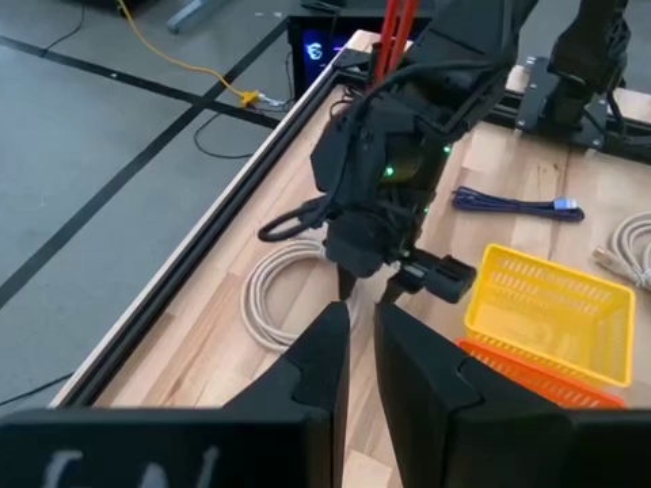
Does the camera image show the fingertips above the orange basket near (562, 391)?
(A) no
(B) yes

B

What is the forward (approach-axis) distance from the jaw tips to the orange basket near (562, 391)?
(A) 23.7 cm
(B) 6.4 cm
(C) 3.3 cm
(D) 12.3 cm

A

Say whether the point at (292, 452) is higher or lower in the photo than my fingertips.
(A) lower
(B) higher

A

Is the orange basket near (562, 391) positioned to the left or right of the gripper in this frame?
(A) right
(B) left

A

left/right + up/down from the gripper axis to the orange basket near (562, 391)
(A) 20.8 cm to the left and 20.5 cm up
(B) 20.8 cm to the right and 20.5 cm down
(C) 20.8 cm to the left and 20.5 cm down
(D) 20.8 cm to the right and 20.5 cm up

B

